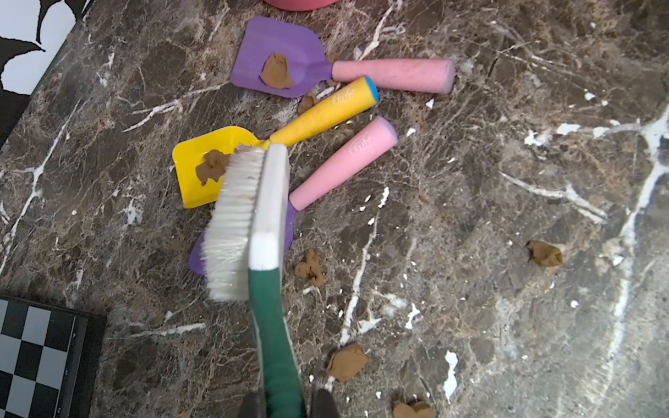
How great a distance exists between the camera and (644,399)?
27.0cm

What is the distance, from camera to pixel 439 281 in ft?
0.998

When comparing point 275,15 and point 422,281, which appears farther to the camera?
point 275,15

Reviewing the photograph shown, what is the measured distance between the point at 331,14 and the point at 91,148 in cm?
30.7

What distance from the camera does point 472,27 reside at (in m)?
0.337

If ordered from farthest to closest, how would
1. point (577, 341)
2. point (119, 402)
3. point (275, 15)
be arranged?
point (275, 15)
point (119, 402)
point (577, 341)

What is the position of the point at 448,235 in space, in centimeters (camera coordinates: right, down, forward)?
(8.7, 1.9, 30.9)

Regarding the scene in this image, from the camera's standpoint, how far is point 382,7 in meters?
0.359

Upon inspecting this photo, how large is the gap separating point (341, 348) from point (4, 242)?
424 mm

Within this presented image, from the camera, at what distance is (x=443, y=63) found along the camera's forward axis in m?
0.301

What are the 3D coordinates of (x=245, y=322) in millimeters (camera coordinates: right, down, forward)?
(-82, 94, 326)

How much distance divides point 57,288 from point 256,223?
1.245ft

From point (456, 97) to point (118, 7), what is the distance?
0.419 meters

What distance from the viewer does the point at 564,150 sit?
1.002 ft

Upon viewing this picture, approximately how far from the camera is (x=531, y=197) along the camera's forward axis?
0.303m

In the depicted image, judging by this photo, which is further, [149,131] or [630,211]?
[149,131]

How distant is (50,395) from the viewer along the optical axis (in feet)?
1.046

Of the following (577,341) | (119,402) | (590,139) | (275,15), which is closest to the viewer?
(577,341)

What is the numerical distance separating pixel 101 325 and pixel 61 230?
0.123 meters

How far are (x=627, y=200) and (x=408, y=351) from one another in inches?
7.17

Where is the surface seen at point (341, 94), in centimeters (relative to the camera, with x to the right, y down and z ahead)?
(0.4, -9.1, 31.7)

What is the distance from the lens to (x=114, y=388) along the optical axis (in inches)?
13.31

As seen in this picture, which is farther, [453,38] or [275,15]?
[275,15]
